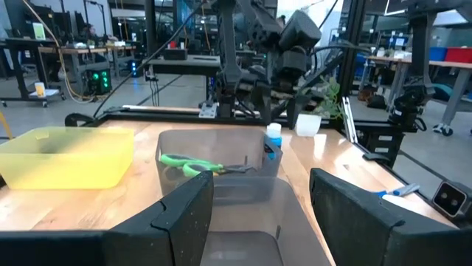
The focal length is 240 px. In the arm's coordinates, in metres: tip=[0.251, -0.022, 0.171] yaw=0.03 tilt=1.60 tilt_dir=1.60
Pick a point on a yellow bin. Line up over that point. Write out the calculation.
Yellow bin: at (57, 158)
Where the gripper would land: below the picture
Gap right in the picture ≈ -0.273 m
Gap up in the picture ≈ 0.222 m
Picture right, in the arm's axes = (cos(yaw), sin(yaw)) = (cos(0.03), sin(0.03)) = (1.000, 0.030)
Picture up, in the arm's axes = (-sin(yaw), cos(yaw)) = (-0.030, 1.000)
Move = gap right × picture right + gap up × picture up = -0.273 × (1.000, 0.030) + 0.222 × (-0.030, 1.000) = (-0.280, 0.214) m
New position = tip + move = (0.251, -0.022) + (-0.280, 0.214) = (-0.029, 0.192) m
Distance to move = √((-0.280)² + 0.214²) = 0.352 m
Lined up already (within 0.02 m)? 0.352 ≥ 0.02, so no
